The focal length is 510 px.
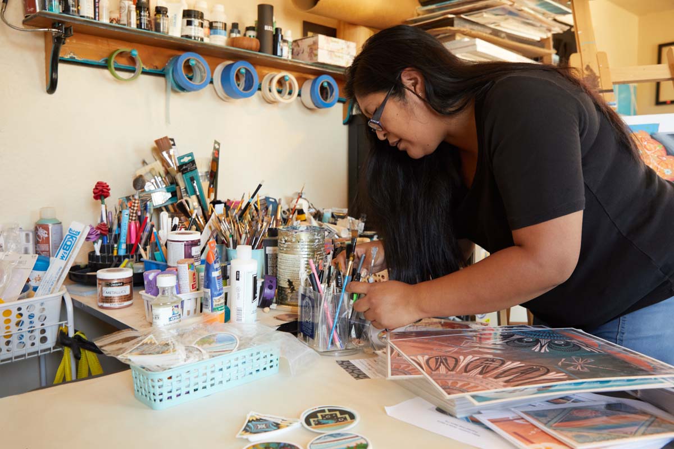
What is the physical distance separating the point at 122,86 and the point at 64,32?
0.24 m

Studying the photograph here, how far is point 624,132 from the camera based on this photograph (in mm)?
941

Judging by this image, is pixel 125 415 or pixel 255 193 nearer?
pixel 125 415

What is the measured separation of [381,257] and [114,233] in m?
0.75

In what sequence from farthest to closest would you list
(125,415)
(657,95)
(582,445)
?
(657,95) > (125,415) > (582,445)

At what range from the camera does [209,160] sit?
1.74 metres

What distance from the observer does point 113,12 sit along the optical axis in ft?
4.87

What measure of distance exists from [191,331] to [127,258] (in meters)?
0.64

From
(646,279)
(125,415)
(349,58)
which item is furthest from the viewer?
(349,58)

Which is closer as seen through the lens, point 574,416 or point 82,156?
point 574,416

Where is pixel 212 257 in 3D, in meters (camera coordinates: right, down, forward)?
(-0.25, 0.07, 1.04)

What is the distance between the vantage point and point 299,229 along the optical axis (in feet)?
4.24

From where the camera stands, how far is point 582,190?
2.43 ft

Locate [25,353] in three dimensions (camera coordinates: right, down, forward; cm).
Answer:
(-68, 28, 111)

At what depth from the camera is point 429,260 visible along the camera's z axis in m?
1.24

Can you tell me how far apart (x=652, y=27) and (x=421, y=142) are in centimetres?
332

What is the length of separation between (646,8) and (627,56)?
1.02 ft

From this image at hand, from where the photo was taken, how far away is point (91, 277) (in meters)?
1.35

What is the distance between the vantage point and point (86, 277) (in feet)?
4.45

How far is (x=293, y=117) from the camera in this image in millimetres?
2027

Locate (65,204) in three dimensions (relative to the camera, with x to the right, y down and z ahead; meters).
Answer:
(-0.80, -0.06, 1.51)

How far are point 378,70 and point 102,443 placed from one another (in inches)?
30.4
